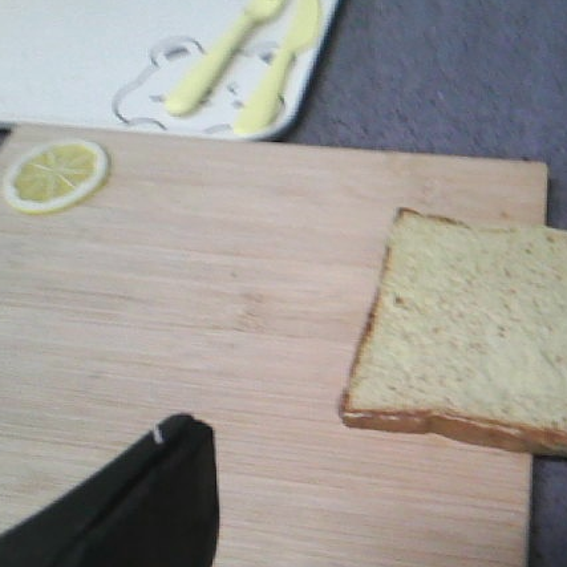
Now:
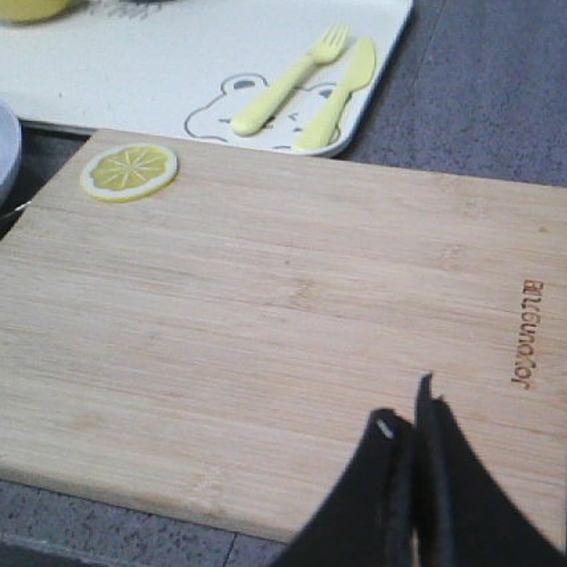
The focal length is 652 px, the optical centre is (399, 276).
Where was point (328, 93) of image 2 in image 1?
[270, 57]
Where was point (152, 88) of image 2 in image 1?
[74, 64]
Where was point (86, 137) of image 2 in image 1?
[6, 132]
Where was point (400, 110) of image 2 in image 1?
[348, 72]
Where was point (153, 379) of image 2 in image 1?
[100, 423]
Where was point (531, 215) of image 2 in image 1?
[490, 199]
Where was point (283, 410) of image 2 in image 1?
[238, 450]
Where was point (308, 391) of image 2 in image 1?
[263, 425]
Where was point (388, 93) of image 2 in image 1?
[334, 51]
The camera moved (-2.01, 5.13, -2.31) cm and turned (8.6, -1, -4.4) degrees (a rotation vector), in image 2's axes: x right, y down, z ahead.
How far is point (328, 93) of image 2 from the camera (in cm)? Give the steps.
Same point in image 1: (270, 57)
Lens distortion: small
With the camera's turn undone = (270, 57) rotated by (-8.6, 1, 4.4) degrees = (299, 154)
Shift in y = 154 − 93 = 61 px
Pixels from centre = 154 − 276 = -122 px
Depth = (focal length × move down − pixels from centre × move ahead) ÷ shift = (652 × 5.13 − (-122) × (-2.31)) ÷ 61 = (3344.76 − 281.82) ÷ 61 = 3062.94 ÷ 61 = 50.2 cm
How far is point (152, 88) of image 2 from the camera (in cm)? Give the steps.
Same point in image 1: (74, 64)
Lens distortion: small
With the camera's turn undone = (74, 64) rotated by (-8.6, 1, 4.4) degrees = (113, 147)
Shift in y = 147 − 88 = 59 px
Pixels from centre = 147 − 276 = -129 px
Depth = (focal length × move down − pixels from centre × move ahead) ÷ shift = (652 × 5.13 − (-129) × (-2.31)) ÷ 59 = (3344.76 − 297.99) ÷ 59 = 3046.77 ÷ 59 = 51.6 cm
